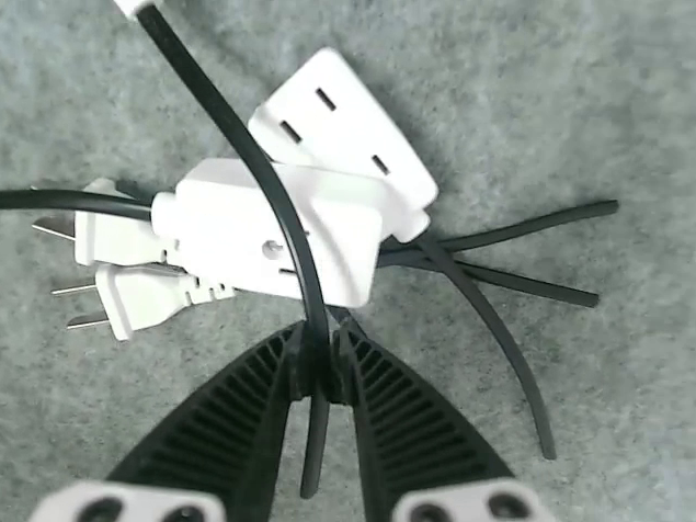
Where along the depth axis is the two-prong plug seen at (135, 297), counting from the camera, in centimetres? ~15.4 cm.
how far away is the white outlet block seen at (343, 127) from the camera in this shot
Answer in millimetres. ~133 mm.
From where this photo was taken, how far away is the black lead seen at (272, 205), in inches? ~4.6 in.
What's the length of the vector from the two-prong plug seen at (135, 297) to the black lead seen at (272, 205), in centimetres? ~6.5 cm.
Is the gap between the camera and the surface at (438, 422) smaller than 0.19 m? Yes.
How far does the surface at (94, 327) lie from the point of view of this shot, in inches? ~6.6 in.
